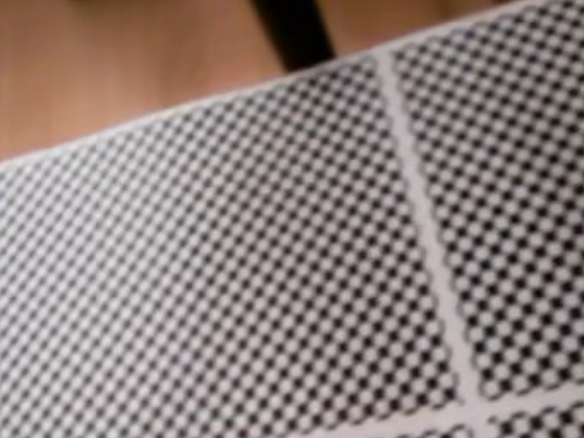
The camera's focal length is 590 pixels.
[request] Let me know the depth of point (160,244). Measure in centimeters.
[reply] Roughly 34.0 centimeters.
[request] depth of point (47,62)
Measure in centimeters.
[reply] Roughly 112.7 centimeters.
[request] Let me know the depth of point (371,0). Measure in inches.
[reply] Roughly 37.8 inches.
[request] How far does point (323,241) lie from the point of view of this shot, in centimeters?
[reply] Roughly 31.6 centimeters.
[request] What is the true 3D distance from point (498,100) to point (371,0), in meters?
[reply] Roughly 0.699 meters.
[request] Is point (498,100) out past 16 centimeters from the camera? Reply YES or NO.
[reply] YES.
